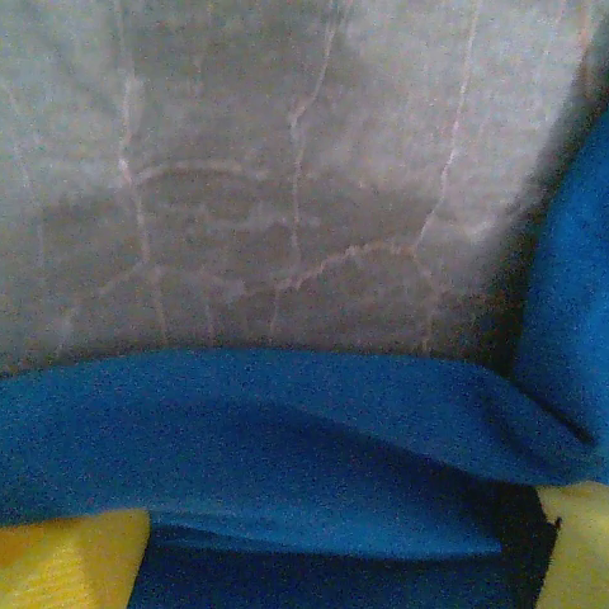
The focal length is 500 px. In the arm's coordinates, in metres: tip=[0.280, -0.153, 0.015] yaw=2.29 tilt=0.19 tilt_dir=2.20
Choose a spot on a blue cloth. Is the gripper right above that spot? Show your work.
Blue cloth: at (275, 463)
Spot straight below the gripper: (317, 490)
Gap right in the image: about -0.009 m
Gap up in the image: about 0.017 m
Image right, in the arm's axes = (cos(yaw), sin(yaw)) = (cos(2.29), sin(2.29)) = (-0.659, 0.752)
Image up, in the arm's axes = (-sin(yaw), cos(yaw)) = (-0.752, -0.659)
Move = gap right * image right + gap up * image up = -0.009 * (-0.659, 0.752) + 0.017 * (-0.752, -0.659) = (-0.007, -0.018) m
Goal = tip + move = (0.280, -0.153) + (-0.007, -0.018) = (0.273, -0.171) m
Distance to move = sqrt((-0.007)^2 + (-0.018)^2) = 0.019 m
Lined up (within 0.02 m)? 0.019 < 0.02, so yes
